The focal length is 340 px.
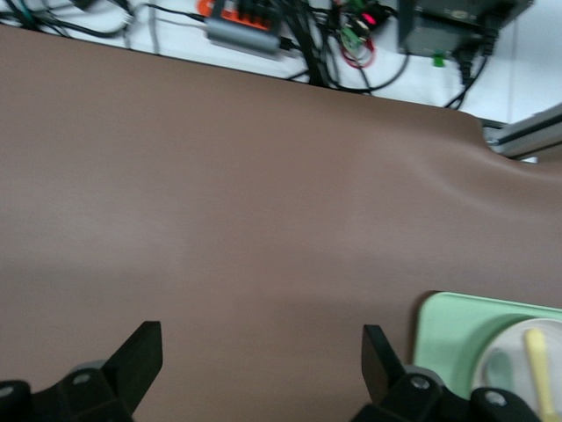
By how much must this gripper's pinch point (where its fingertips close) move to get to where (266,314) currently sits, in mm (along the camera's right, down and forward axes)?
(-11, 59, 252)

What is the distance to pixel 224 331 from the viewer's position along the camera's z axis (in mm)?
408

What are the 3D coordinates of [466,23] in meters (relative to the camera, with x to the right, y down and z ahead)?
(0.255, -0.266, 0.469)

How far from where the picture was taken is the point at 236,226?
42.3 centimetres

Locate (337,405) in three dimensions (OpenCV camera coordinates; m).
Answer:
(0.066, 0.235, 0.416)

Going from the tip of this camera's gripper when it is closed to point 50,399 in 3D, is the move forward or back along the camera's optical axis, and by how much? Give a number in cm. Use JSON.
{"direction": "back", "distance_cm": 6.3}

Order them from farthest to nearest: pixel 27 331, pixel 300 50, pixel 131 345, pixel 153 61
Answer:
pixel 300 50 > pixel 153 61 > pixel 27 331 > pixel 131 345

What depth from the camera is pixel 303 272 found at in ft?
1.403

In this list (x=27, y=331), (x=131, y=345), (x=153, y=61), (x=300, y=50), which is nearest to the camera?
(x=131, y=345)

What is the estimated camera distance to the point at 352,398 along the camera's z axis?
0.419 metres

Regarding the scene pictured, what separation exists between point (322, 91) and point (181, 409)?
43.1 cm

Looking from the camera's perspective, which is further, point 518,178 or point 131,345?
point 518,178

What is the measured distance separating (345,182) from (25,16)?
0.462 m

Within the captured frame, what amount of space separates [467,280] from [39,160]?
0.561 m

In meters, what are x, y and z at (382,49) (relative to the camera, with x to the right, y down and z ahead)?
(0.148, -0.247, 0.506)

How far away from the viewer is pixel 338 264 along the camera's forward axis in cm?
43.5

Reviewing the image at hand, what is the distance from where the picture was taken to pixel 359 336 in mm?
428

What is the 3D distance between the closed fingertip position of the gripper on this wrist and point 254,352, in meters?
0.267

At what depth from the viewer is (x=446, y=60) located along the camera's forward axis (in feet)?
1.701

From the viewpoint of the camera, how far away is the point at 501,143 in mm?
471

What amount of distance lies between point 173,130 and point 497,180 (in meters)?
0.447

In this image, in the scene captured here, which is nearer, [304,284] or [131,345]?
[131,345]

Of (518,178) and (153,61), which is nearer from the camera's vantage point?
(153,61)

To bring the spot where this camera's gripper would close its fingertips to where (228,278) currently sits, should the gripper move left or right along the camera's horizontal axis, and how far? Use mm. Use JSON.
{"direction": "left", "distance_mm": 57}

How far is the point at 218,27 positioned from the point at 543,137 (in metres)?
0.433

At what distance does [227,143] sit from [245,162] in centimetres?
3.2

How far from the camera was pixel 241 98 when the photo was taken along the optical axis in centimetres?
44.1
